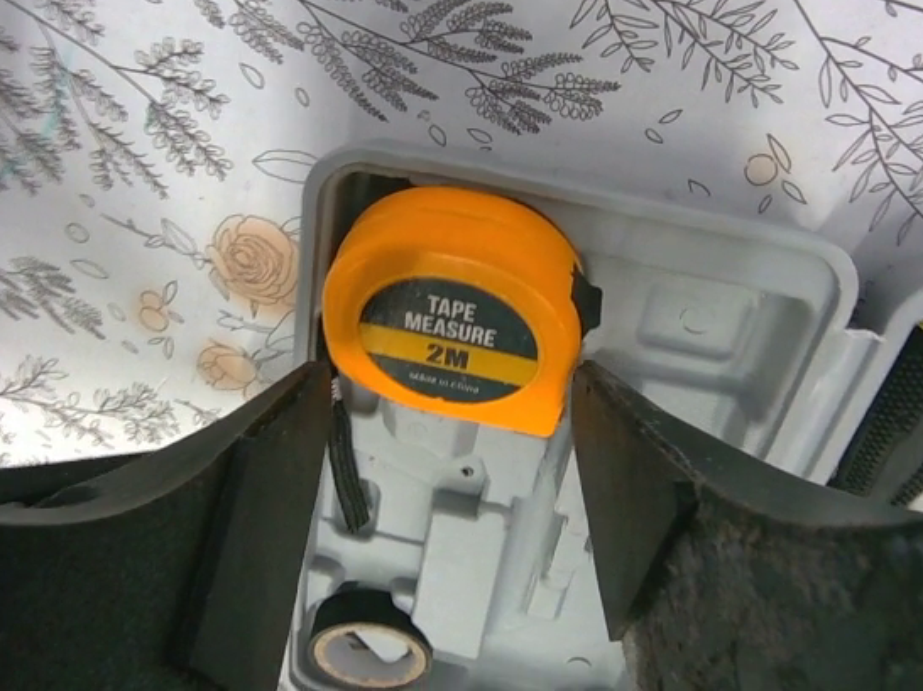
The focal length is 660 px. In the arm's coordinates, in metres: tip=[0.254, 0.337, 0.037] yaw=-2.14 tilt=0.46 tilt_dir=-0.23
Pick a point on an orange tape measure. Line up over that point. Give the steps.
Orange tape measure: at (455, 310)
Spot straight below the gripper: (451, 370)
Offset right in the image ≈ 0.002 m
Offset up in the image ≈ 0.018 m
Image right, in the arm's axes = (cos(yaw), sin(yaw)) = (cos(-2.14), sin(-2.14)) = (-0.539, -0.842)
Image up, in the arm's axes = (-sin(yaw), cos(yaw)) = (0.842, -0.539)
Move = offset right · image right + offset up · image up = 0.002 · (-0.539, -0.842) + 0.018 · (0.842, -0.539) = (0.014, -0.011) m
Goal = tip + move = (0.254, 0.337) + (0.014, -0.011) = (0.268, 0.326) m
Distance to move = √(0.014² + (-0.011)²) = 0.018 m
Lined up before moving (within 0.02 m)? 0.018 < 0.02, so yes
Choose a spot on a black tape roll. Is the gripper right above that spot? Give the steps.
Black tape roll: at (371, 649)
Spot straight below the gripper: (451, 370)
Offset right in the image ≈ -0.034 m
Offset up in the image ≈ -0.129 m
Image right, in the arm's axes = (cos(yaw), sin(yaw)) = (cos(-2.14), sin(-2.14)) = (-0.539, -0.842)
Image up, in the arm's axes = (-sin(yaw), cos(yaw)) = (0.842, -0.539)
Move = offset right · image right + offset up · image up = -0.034 · (-0.539, -0.842) + (-0.129) · (0.842, -0.539) = (-0.090, 0.098) m
Goal = tip + move = (0.254, 0.337) + (-0.090, 0.098) = (0.164, 0.435) m
Distance to move = √((-0.090)² + 0.098²) = 0.133 m
Lined up (within 0.02 m)? 0.133 ≥ 0.02, so no
